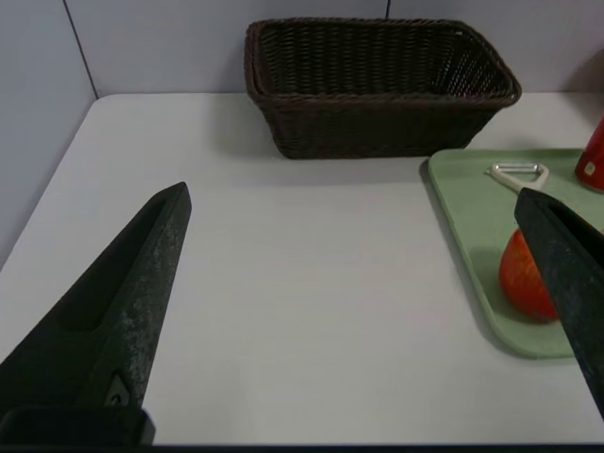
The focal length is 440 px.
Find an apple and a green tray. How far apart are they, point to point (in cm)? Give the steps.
Apple: pixel (523, 286), depth ≈ 34.2 cm
Green tray: pixel (478, 201), depth ≈ 47.6 cm
Gap in the image plane ≈ 7.0 cm
Depth gap = 47.6 − 34.2 = 13.4 cm
Distance = √(gap in the image plane² + depth gap²) = √(7.0² + 13.4²) = 15.1 cm
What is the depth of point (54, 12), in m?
0.507
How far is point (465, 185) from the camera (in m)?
0.495
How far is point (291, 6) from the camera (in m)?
0.566
